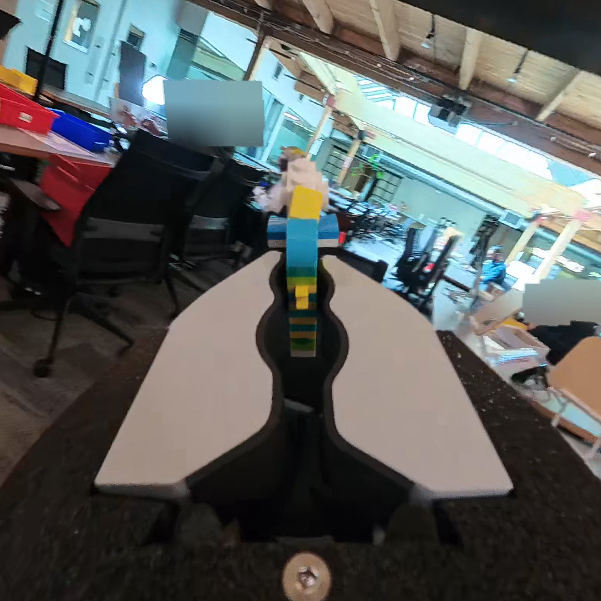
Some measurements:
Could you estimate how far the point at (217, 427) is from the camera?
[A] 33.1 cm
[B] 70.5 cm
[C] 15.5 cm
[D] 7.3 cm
D
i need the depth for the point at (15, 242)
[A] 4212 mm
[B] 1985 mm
B
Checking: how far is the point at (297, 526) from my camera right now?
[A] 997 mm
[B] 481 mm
A
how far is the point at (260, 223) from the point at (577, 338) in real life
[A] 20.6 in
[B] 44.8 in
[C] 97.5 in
C
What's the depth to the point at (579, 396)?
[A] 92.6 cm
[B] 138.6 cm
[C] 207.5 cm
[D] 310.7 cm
B
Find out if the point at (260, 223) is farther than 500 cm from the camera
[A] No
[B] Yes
A
